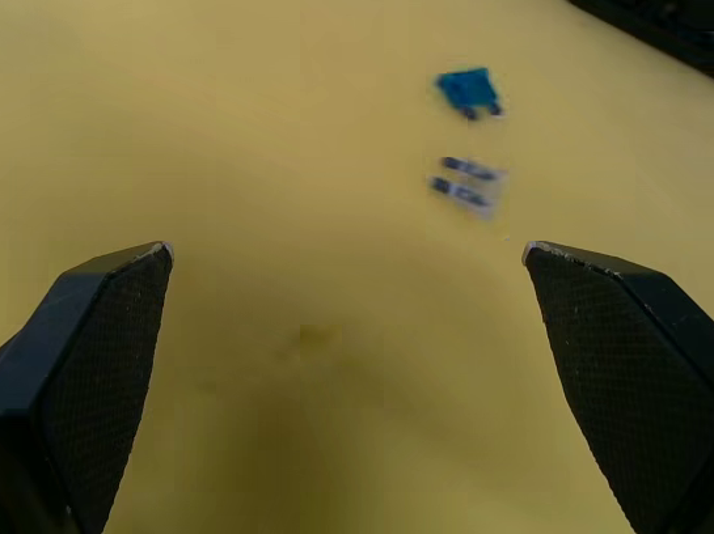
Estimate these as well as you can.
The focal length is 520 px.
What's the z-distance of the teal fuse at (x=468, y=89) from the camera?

About 171 mm from the camera.

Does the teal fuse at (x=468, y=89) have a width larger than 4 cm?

No

